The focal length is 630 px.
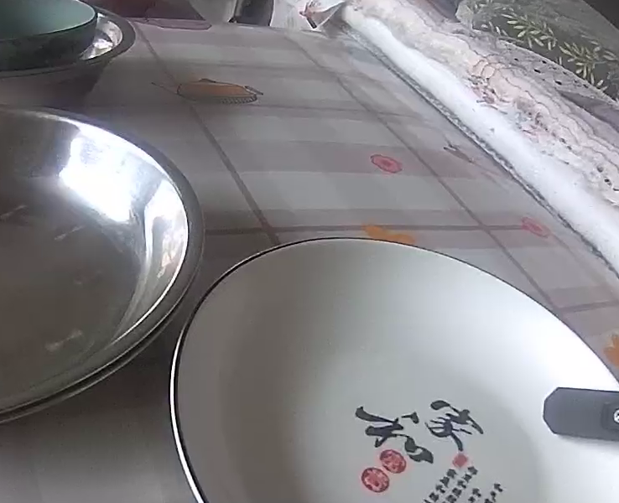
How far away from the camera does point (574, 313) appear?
1.116 ft

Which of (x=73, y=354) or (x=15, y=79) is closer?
(x=73, y=354)

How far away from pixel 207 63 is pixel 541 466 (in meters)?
0.403

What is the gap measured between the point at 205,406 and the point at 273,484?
31mm

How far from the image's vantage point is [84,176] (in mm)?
281

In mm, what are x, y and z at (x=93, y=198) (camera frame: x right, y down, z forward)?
(-99, -27, 277)

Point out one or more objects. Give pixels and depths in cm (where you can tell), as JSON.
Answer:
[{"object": "white plate", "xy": [411, 391], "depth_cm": 23.6}, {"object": "teal bowl", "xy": [7, 29]}]

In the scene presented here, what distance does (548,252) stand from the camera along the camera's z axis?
1.278ft

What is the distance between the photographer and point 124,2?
0.664 metres

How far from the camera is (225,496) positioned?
0.503 feet

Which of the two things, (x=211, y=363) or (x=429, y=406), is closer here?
(x=211, y=363)

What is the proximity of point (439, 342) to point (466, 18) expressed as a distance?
21.17 inches

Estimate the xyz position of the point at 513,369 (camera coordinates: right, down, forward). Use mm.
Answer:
(86, 47, 251)

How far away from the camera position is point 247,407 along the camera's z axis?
0.640ft

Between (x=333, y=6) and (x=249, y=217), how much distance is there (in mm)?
520

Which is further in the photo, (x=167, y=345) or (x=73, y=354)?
(x=167, y=345)

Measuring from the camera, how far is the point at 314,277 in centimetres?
24.6

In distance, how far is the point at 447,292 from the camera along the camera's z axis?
0.867 ft
